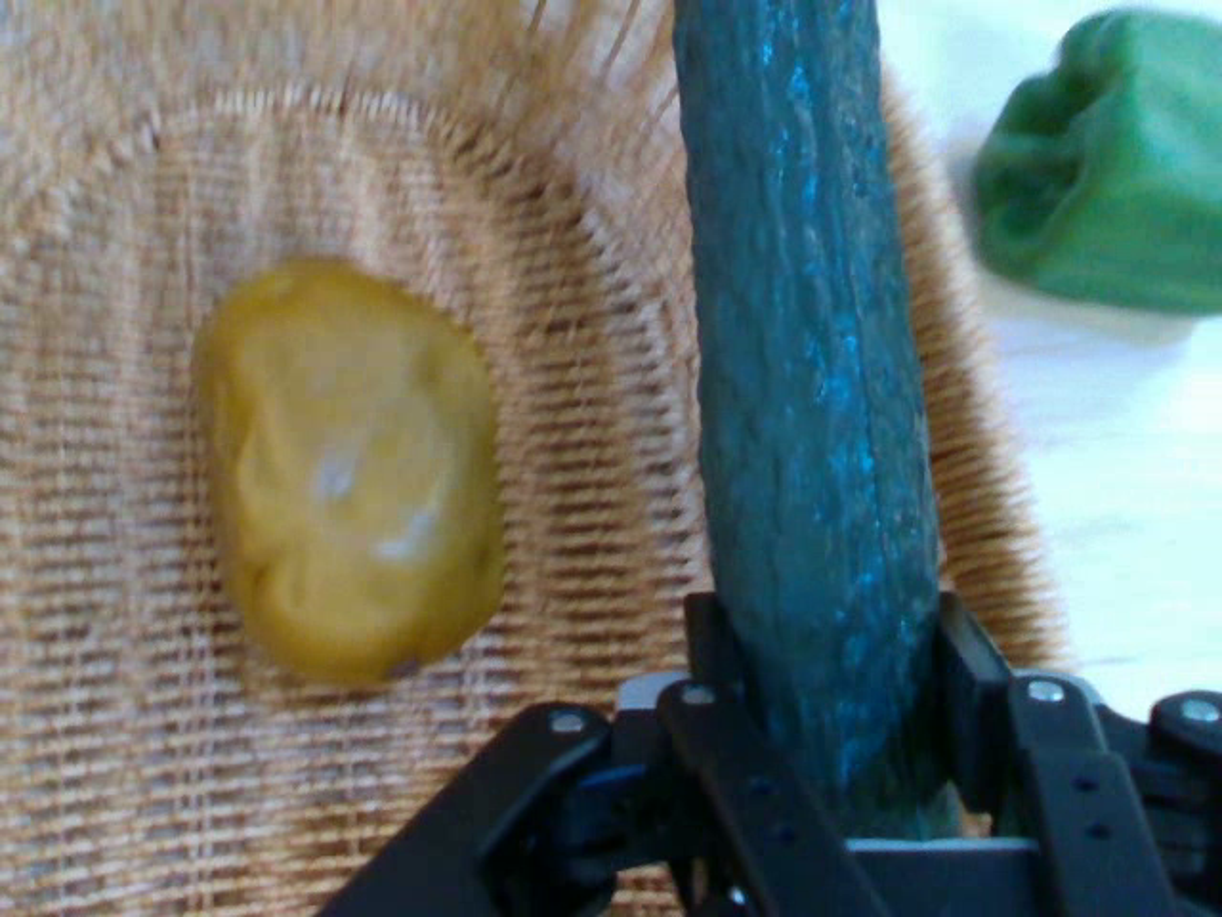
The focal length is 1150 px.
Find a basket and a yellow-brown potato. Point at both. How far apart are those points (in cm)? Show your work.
Basket: pixel (482, 151), depth ~ 32.0 cm
Yellow-brown potato: pixel (350, 415), depth ~ 23.1 cm
Offset across the image ~ 7.8 cm
Depth offset = 32.0 - 23.1 = 8.9 cm
Straight-line distance = sqrt(offset across the image**2 + depth offset**2) = sqrt(7.8**2 + 8.9**2) = 11.8 cm
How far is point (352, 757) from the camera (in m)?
0.26
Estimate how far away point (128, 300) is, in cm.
28.8
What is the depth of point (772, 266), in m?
0.16
